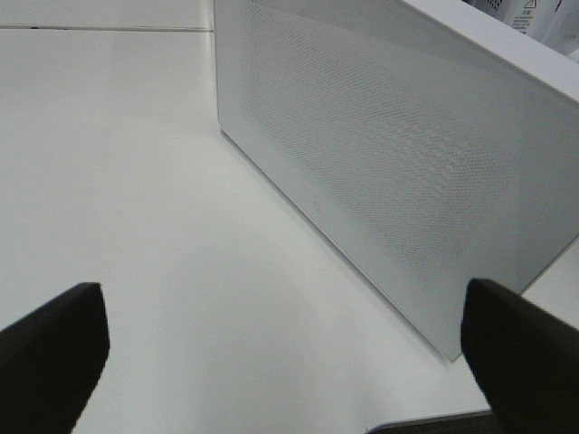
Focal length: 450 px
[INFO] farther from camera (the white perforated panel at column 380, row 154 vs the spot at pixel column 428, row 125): white perforated panel at column 380, row 154
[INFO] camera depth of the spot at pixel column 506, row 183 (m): 0.250
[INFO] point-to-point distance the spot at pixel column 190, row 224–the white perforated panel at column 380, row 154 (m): 0.213
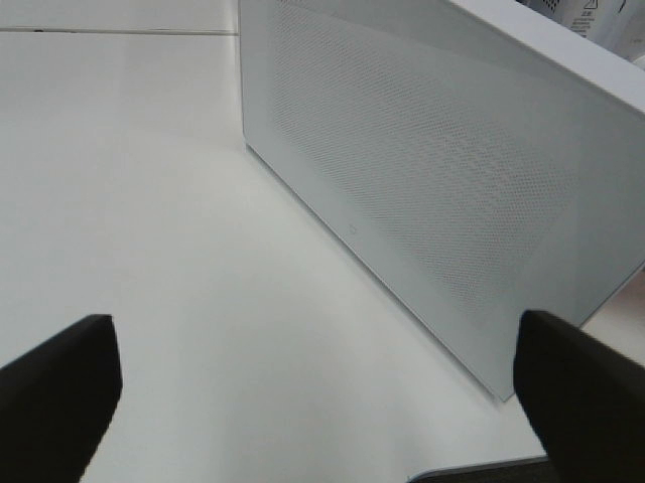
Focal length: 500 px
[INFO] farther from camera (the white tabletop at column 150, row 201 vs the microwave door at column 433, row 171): white tabletop
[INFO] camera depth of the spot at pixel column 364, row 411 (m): 0.365
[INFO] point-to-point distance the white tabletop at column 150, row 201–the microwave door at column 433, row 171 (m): 0.281
